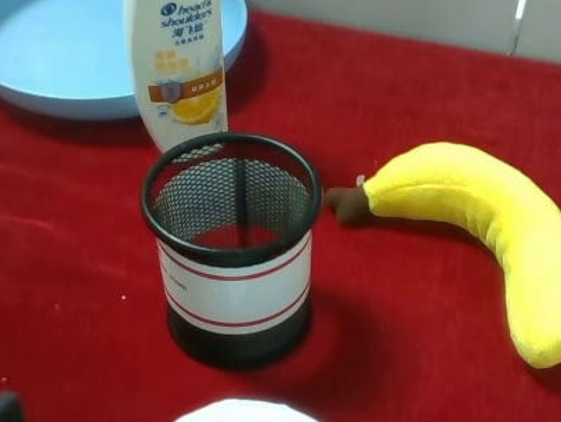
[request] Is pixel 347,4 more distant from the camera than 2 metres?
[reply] Nope.
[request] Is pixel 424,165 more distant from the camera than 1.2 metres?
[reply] Nope.
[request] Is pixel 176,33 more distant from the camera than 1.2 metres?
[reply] Nope.
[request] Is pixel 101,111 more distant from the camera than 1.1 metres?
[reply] Nope.
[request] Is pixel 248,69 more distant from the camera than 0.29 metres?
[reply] Yep.
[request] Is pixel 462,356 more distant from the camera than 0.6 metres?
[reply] Nope.
